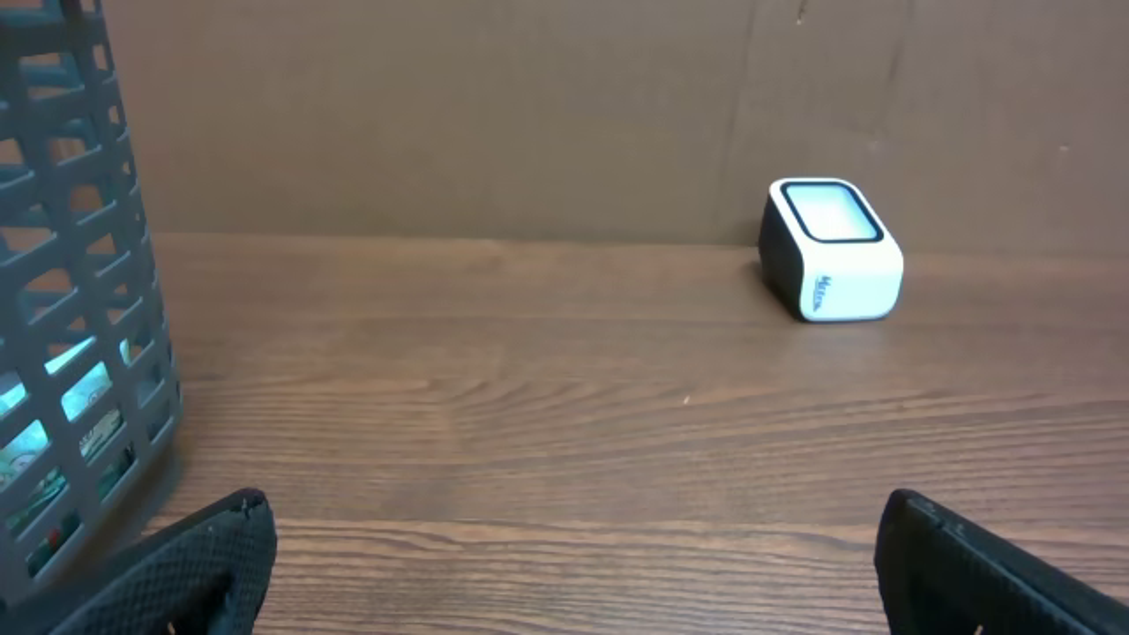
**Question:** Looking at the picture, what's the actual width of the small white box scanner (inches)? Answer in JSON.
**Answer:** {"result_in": 5}

